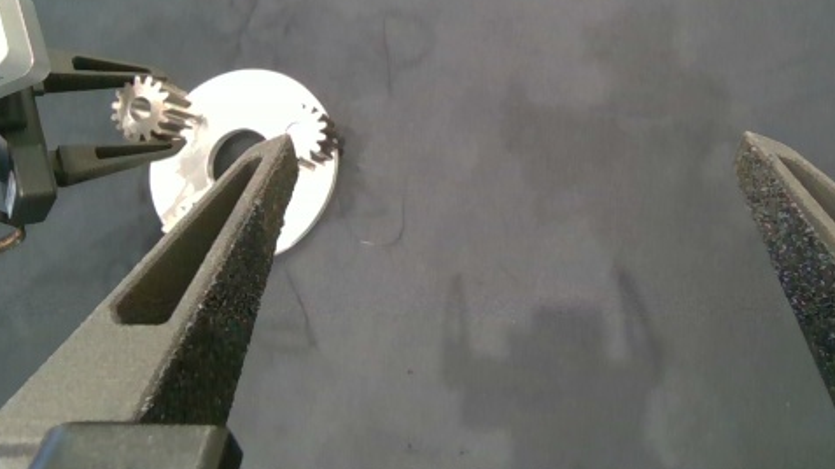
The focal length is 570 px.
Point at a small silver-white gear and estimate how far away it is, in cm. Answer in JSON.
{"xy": [153, 114], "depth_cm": 36.4}
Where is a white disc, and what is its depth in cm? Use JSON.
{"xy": [251, 98], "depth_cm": 41.0}
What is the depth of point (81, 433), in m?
0.062
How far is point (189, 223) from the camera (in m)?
0.095
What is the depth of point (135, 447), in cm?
6.1
